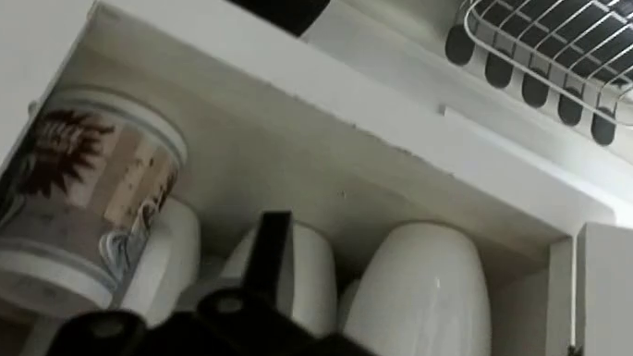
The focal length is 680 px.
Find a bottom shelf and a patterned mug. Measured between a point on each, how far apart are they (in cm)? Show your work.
Bottom shelf: pixel (279, 136), depth ≈ 38.3 cm
Patterned mug: pixel (85, 190), depth ≈ 37.1 cm
Offset in the image plane ≈ 10.9 cm
Depth offset = 38.3 - 37.1 = 1.2 cm
Distance = √(offset in the image plane² + depth offset²) = √(10.9² + 1.2²) = 11.0 cm
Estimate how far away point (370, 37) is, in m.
0.867
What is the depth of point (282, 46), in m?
0.370
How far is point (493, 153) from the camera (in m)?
0.412
